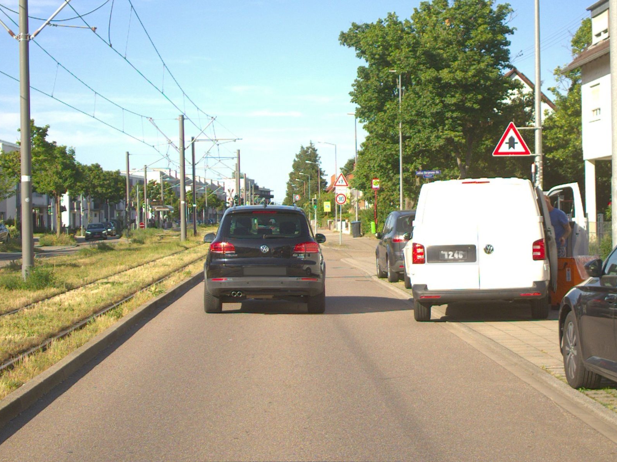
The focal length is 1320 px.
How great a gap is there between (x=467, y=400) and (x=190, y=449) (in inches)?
118

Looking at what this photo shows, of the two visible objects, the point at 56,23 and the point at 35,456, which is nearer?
the point at 35,456

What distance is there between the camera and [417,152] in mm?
66889

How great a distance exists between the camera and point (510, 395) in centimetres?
1091

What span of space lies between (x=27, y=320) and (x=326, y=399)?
8858mm

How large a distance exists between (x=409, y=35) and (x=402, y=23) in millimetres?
4473

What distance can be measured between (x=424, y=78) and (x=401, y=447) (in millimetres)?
59711

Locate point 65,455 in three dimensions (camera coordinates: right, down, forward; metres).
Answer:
(-1.52, 1.40, 8.25)

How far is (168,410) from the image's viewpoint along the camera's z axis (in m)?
10.2

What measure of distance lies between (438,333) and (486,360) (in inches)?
133

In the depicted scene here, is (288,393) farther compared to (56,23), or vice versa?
(56,23)

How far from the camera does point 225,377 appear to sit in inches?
480

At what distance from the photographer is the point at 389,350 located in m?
14.6

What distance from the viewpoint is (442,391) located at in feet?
36.7

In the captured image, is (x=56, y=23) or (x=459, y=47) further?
(x=459, y=47)

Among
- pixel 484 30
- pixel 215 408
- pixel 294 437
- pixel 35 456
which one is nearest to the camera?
pixel 35 456

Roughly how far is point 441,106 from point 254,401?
172ft

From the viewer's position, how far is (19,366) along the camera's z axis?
1340 cm

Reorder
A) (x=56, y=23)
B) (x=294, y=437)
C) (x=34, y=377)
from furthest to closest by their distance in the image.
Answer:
1. (x=56, y=23)
2. (x=34, y=377)
3. (x=294, y=437)

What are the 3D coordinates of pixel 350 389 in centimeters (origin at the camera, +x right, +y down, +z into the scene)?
(37, 136, 1142)

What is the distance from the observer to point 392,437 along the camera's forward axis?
29.1 feet

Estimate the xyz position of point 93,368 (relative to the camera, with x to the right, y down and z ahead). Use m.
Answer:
(-2.09, 1.33, 12.85)

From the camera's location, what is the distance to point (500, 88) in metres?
62.6
